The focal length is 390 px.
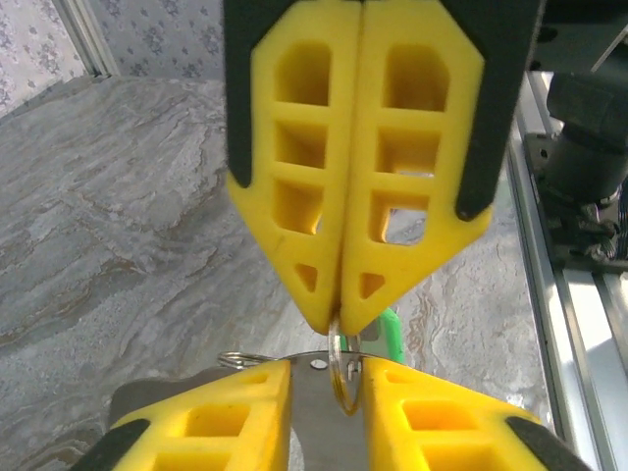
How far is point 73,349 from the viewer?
0.961ft

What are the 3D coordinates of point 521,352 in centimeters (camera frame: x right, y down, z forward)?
(14.2, 8.1, 26.7)

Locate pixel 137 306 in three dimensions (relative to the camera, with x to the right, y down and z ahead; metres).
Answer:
(-0.150, 0.058, 0.318)

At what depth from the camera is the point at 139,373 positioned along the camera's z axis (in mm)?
275

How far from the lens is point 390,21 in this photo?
60mm

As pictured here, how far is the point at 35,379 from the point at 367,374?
30.0 centimetres

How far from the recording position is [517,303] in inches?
11.60

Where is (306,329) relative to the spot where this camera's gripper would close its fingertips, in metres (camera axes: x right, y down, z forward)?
(-0.011, 0.036, 0.199)

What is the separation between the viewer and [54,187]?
44.5 centimetres

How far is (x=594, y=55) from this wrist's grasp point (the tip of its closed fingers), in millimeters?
107

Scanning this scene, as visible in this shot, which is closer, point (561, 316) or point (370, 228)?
point (370, 228)

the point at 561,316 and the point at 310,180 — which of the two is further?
the point at 561,316

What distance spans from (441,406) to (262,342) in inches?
9.06

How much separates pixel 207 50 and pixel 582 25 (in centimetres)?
72.0

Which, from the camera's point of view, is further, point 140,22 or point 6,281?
point 140,22

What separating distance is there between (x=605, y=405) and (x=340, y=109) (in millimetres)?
279

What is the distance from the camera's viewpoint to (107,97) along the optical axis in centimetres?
61.0

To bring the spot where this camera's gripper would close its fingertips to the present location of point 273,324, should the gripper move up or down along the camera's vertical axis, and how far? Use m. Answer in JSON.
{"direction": "down", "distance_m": 0.033}

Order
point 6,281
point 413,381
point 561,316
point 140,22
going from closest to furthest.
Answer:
point 413,381, point 561,316, point 6,281, point 140,22

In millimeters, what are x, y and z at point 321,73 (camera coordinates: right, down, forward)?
(0, -31, 72)

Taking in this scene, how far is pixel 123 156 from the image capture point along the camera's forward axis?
0.48 meters

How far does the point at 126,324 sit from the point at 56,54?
2.041 feet

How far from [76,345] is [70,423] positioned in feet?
0.20

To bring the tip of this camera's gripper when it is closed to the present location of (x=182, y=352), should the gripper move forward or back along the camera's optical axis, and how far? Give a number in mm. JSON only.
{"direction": "forward", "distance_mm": 192}

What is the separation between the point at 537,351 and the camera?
26.7cm

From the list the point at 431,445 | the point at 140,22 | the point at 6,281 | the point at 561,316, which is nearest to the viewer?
the point at 431,445

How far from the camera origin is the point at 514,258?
32.6cm
